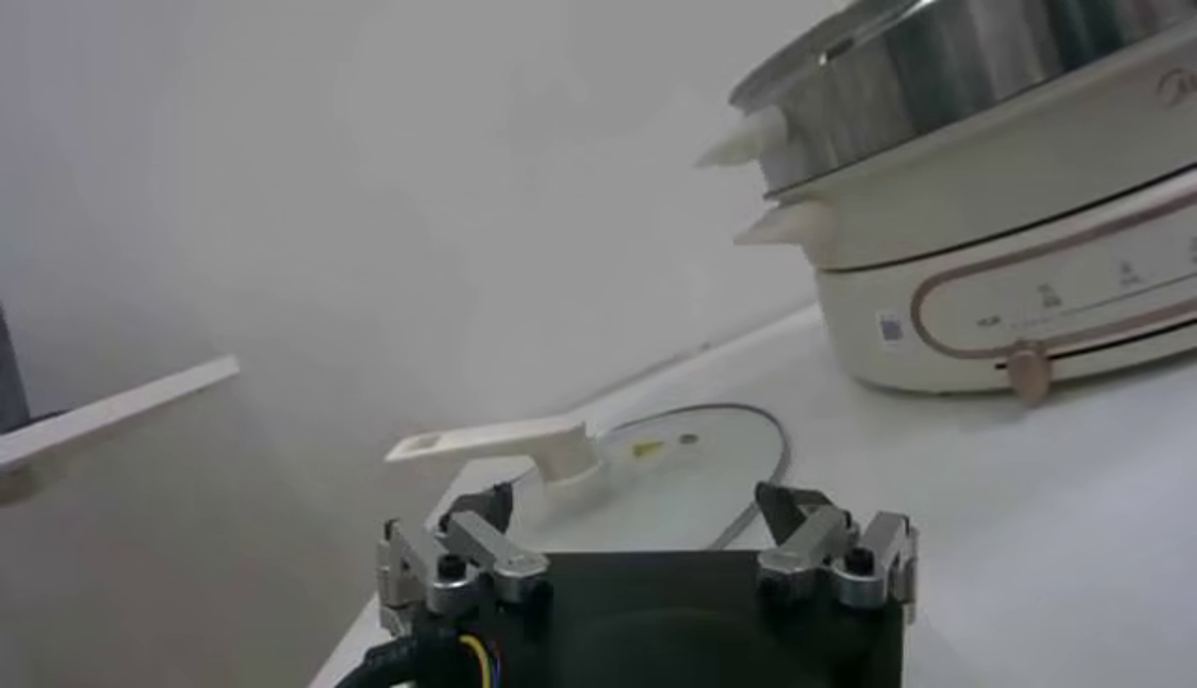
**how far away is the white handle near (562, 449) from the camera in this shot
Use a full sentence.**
The white handle near (562, 449) has a depth from the camera of 43.0 cm.

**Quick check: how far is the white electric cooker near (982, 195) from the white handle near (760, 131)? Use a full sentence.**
Measured in 3D, the distance from the white electric cooker near (982, 195) to the white handle near (760, 131) is 13.1 cm.

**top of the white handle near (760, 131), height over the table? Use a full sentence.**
The top of the white handle near (760, 131) is 19.4 cm above the table.

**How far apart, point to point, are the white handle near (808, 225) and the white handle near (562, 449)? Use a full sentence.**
Measured point to point, the white handle near (808, 225) and the white handle near (562, 449) are 21.7 cm apart.

